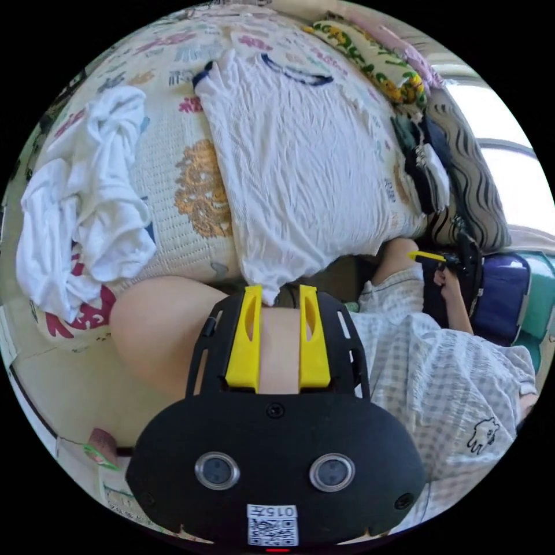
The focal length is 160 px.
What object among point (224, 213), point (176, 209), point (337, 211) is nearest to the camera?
point (176, 209)

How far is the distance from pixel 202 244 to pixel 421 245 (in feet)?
4.783

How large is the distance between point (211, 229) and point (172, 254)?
0.302 feet

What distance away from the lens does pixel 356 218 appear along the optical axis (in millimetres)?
501

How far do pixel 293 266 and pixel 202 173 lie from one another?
313 millimetres

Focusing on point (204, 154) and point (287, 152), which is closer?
point (204, 154)

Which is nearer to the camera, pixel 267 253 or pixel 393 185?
pixel 267 253

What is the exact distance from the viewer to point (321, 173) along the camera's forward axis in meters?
0.397

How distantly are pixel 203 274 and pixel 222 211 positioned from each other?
143 millimetres

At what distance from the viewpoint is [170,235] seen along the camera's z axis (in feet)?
0.849

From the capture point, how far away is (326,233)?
44.6 cm

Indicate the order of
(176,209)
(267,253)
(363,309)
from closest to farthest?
(176,209)
(267,253)
(363,309)

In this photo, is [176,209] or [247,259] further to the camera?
[247,259]

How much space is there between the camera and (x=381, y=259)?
0.744 meters

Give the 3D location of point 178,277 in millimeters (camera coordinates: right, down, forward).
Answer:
(-212, -12, 298)

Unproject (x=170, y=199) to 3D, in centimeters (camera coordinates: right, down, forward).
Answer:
(-21.2, -16.0, 24.3)

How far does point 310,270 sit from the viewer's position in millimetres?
475

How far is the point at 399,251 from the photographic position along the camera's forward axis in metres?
0.692

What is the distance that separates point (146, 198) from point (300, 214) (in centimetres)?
35.1

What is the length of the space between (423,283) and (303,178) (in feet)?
2.265

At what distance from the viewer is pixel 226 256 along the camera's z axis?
337mm

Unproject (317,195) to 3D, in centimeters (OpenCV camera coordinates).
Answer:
(10.0, -24.1, 40.0)

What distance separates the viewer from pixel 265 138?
0.309 meters
